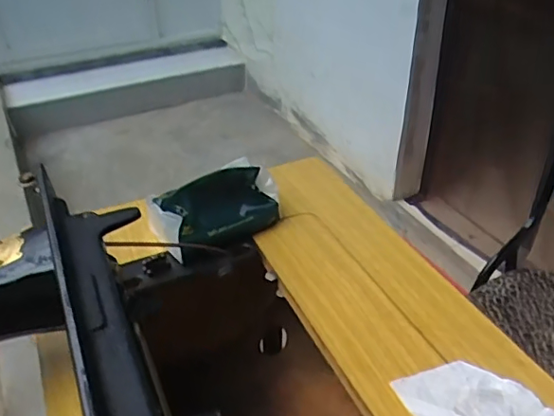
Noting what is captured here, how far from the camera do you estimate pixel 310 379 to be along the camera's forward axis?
0.711m

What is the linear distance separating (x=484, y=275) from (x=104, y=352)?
893 millimetres

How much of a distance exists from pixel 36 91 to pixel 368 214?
2.193 meters

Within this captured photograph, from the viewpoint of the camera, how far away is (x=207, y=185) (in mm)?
653

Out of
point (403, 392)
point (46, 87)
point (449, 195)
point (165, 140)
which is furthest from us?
point (46, 87)

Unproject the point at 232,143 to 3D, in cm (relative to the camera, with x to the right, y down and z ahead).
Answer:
(-17.1, -24.7, 208.2)

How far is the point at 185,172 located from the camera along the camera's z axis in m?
2.088

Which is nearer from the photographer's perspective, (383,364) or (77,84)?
(383,364)

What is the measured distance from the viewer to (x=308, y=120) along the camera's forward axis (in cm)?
226.1

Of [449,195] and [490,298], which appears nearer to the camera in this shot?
[490,298]

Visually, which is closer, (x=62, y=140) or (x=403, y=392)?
(x=403, y=392)

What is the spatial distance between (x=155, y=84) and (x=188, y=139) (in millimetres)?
513

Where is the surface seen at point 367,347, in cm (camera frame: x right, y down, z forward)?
(9.1, 13.9, 53.5)

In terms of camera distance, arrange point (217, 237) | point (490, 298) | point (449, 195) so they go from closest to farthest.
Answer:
1. point (217, 237)
2. point (490, 298)
3. point (449, 195)

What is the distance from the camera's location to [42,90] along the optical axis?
2.475m

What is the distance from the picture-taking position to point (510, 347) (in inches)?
20.72

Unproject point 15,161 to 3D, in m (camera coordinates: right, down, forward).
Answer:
(-0.879, -0.156, 1.847)

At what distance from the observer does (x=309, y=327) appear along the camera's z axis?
0.574 meters

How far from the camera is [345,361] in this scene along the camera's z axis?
0.523 meters

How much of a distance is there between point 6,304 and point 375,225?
42.5cm

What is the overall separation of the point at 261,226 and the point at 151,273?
0.148 m

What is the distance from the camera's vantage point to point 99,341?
0.325 metres

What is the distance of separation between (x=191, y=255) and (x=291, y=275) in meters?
0.120
